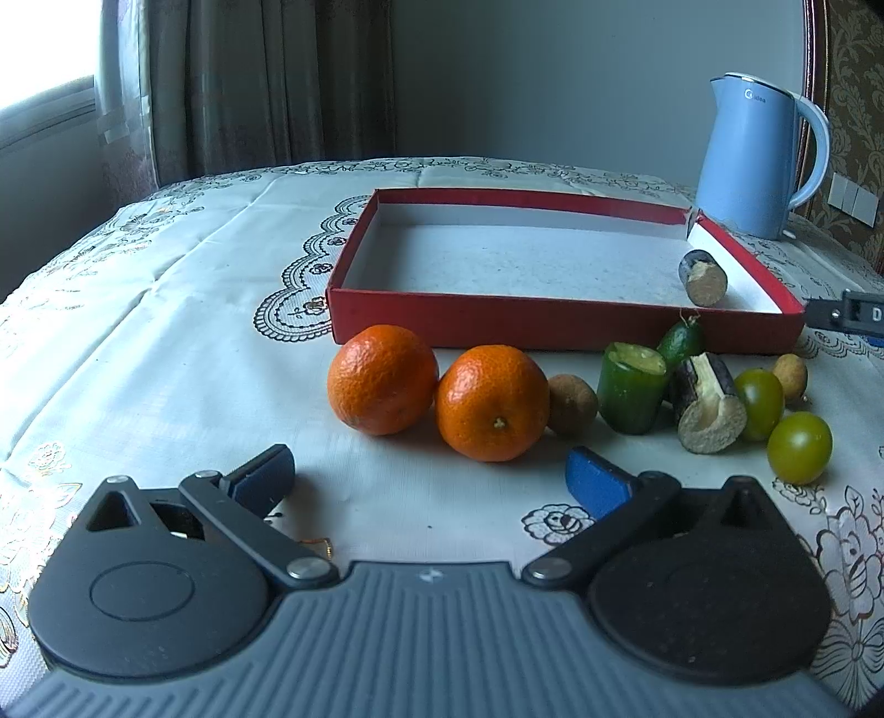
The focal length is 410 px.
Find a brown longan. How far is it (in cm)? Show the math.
Location: (572, 405)
Edge pixels: (572, 437), (573, 374)
Span in pixels = √((573 - 572)² + (437 - 374)²) = 63 px
Physical span ≈ 2.6 cm
Depth = focal length × physical span / span in pixels = 410 × 2.6 / 63 = 16.9 cm
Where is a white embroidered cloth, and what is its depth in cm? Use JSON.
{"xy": [166, 332], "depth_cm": 22.7}
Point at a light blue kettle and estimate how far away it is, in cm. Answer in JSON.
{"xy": [757, 160], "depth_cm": 38.0}
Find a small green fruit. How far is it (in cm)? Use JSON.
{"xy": [683, 340], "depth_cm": 17.3}
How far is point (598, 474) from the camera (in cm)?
11.4
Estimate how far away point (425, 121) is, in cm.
116.7
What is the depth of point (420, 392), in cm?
15.2
